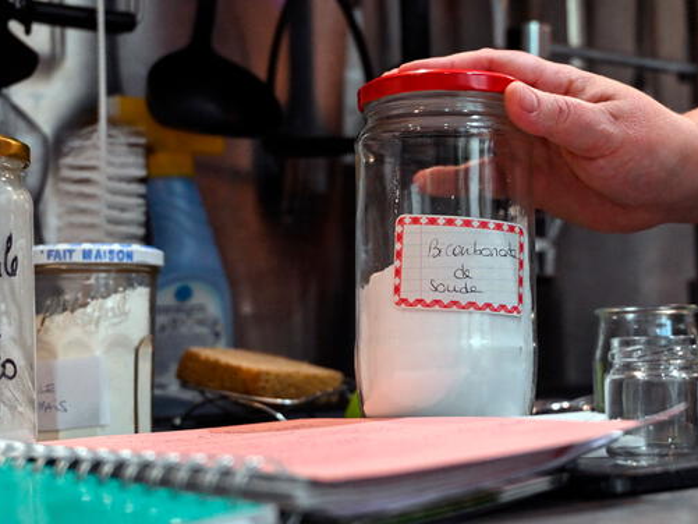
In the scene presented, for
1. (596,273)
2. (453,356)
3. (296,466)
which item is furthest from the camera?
(596,273)

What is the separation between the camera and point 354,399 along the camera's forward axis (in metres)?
0.84

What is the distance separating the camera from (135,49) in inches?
45.2

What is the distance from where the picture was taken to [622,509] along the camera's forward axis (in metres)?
0.42

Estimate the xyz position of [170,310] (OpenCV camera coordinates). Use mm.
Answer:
(-201, 54, 1112)

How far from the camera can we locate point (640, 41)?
1533 millimetres

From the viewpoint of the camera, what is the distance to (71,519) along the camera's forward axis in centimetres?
37

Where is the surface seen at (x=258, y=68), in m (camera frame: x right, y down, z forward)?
(-0.11, -0.24, 1.23)

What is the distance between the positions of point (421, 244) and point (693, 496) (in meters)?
0.22

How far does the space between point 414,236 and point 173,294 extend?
57cm

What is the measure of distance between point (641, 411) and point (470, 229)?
149mm

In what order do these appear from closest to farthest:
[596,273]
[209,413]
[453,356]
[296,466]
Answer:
[296,466]
[453,356]
[209,413]
[596,273]

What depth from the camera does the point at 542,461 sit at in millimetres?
427

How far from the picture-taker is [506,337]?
605 mm

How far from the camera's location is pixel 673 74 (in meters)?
1.51

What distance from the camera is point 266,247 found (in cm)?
121

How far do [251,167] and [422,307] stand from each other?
657mm

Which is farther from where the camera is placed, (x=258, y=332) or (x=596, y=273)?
(x=596, y=273)

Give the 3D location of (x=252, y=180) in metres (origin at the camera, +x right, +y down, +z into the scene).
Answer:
(-0.12, -0.10, 1.22)

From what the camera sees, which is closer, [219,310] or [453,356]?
[453,356]

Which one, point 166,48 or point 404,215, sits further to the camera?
point 166,48

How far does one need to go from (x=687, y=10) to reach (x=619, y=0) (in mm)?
102

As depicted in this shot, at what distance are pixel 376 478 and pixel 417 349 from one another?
0.85 feet
